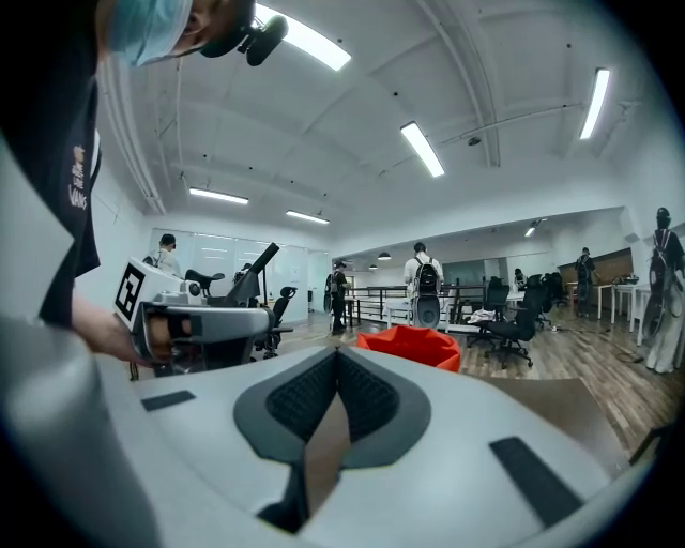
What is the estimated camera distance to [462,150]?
2218mm

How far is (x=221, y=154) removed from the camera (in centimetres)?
248.5

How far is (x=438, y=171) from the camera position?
2074mm

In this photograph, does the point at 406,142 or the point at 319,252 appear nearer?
the point at 406,142

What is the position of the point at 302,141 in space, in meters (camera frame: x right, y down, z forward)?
(-0.732, -2.439, 2.574)

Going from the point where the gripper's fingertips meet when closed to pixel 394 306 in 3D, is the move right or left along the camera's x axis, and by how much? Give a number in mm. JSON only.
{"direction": "right", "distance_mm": 1022}

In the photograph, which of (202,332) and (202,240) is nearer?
(202,332)

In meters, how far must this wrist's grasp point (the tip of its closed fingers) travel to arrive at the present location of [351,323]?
4.319

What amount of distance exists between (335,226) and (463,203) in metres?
4.264

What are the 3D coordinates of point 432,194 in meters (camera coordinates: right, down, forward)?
(2.199, -1.791, 3.345)

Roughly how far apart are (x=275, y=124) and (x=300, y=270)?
13.051 ft

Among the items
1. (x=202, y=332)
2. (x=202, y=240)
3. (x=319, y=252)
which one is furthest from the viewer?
(x=319, y=252)

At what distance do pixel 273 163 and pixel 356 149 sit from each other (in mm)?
1839

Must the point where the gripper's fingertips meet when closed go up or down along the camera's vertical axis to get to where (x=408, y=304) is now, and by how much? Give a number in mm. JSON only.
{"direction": "down", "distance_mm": 572}

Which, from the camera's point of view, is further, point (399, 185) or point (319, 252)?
point (319, 252)

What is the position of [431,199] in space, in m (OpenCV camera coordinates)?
(2.168, -1.659, 3.372)

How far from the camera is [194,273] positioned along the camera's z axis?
0.887m

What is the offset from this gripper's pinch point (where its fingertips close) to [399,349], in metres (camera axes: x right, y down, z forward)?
(0.139, 0.127, 0.222)

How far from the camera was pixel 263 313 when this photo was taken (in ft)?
0.475

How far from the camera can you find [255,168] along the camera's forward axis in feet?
10.263

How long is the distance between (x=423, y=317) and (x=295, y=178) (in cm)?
405.5

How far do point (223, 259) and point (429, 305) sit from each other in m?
4.651

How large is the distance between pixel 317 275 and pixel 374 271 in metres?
2.039

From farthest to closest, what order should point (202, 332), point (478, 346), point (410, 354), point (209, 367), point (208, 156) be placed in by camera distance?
1. point (208, 156)
2. point (478, 346)
3. point (410, 354)
4. point (209, 367)
5. point (202, 332)

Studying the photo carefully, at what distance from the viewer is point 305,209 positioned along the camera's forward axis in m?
5.043

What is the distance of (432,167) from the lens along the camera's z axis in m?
1.998

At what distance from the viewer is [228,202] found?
3840mm
